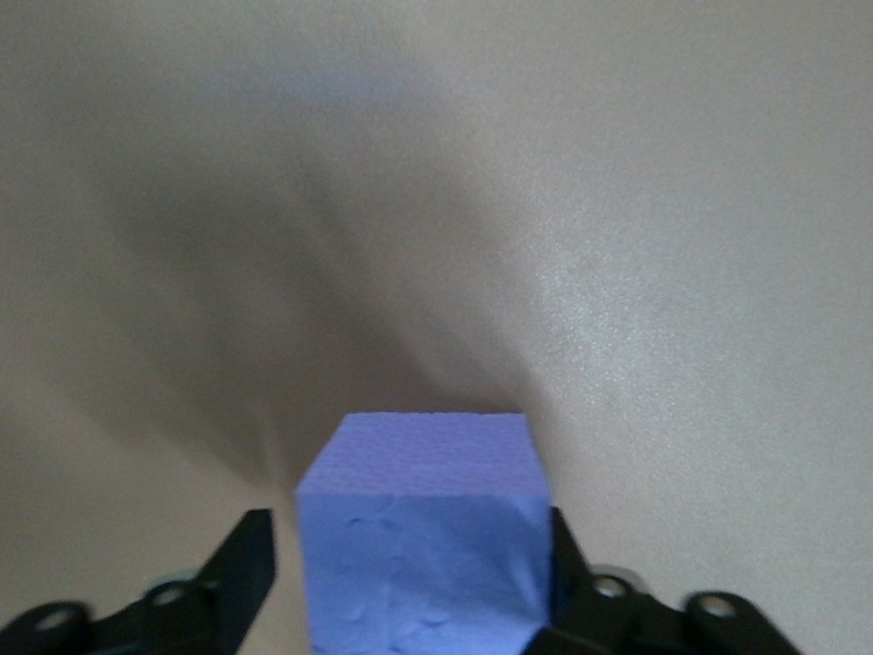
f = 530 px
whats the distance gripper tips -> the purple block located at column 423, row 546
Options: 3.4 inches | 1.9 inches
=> 1.9 inches
